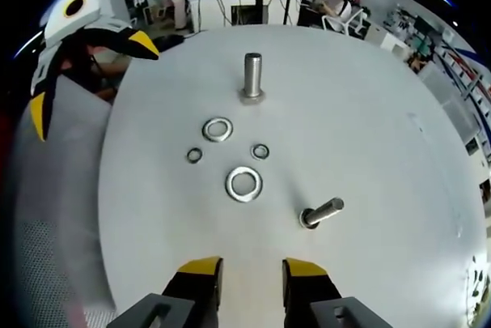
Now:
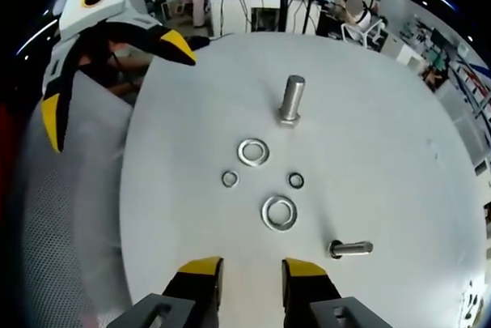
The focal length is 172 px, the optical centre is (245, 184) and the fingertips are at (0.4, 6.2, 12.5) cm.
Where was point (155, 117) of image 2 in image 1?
[131, 112]
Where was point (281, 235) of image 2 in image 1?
[249, 206]
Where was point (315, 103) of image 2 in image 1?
[281, 81]
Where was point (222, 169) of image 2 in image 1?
[187, 148]
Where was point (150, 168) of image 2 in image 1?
[124, 158]
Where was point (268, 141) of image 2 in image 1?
[233, 118]
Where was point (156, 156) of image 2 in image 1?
[130, 146]
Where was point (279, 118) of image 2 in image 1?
[243, 97]
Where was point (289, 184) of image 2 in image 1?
[254, 155]
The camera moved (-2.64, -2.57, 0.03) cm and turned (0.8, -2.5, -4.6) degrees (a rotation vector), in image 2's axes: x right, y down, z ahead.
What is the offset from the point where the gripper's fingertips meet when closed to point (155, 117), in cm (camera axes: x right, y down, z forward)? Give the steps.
In image 1: (131, 112)
Lens distortion: too large to triangulate
Depth ~ 21.4 cm
Right of the camera ~ -13.2 cm
Down from the camera ~ -9.8 cm
From the fingertips = (right, down, depth) - fingertips = (-13.2, -9.8, 21.4) - (0.4, 6.2, 12.5) = (-13.6, -16.0, 8.9) cm
Would closing now pinch that exact spot? no
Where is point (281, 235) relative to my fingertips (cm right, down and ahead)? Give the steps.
In image 1: (249, 206)
Lens distortion: too large to triangulate
Depth ~ 15.3 cm
Right of the camera ~ 3.4 cm
Down from the camera ~ 4.7 cm
From the fingertips = (right, down, depth) - fingertips = (3.4, 4.7, 15.3) - (0.4, 6.2, 12.5) = (3.0, -1.5, 2.8) cm
Would closing now pinch that exact spot? no
